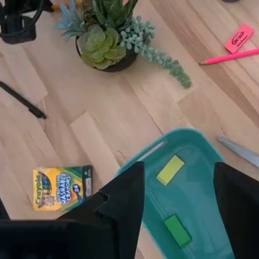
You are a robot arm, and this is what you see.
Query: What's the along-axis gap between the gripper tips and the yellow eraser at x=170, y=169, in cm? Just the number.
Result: 23.2
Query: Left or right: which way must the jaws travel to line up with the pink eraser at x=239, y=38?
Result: right
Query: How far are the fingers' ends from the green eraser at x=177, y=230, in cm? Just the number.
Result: 28.5
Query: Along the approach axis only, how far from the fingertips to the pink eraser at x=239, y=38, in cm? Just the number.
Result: 30.1
